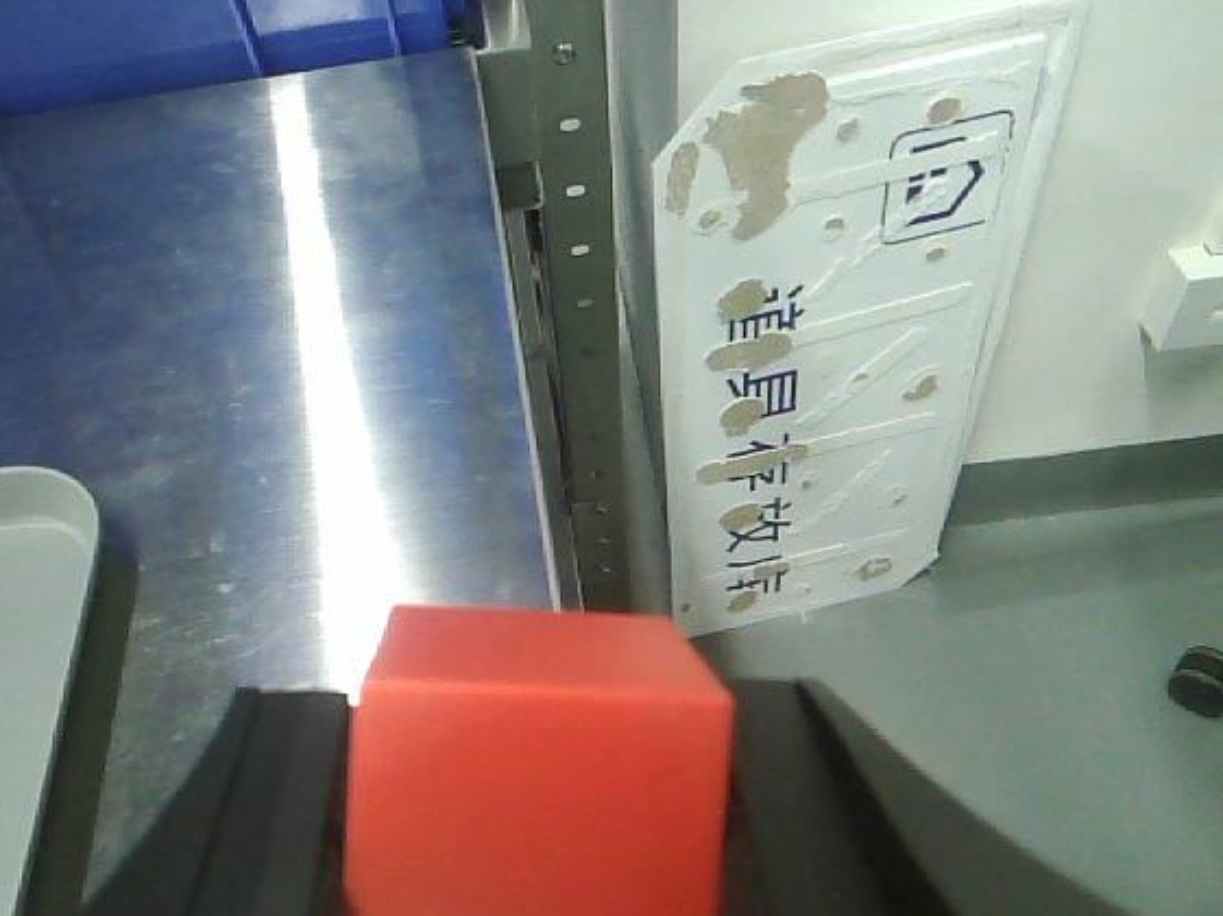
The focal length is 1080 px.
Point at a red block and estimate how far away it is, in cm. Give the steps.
Location: (541, 753)
Endpoints: (350, 812), (722, 828)
Span in pixels = √((722 − 350)² + (828 − 812)²) = 372 px
Actual span ≈ 3.1 cm
Depth = focal length × actual span / span in pixels = 1080 × 3.1 / 372 = 9.0 cm
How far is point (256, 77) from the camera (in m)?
0.520
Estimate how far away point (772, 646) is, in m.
1.172
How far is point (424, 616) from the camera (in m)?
0.113
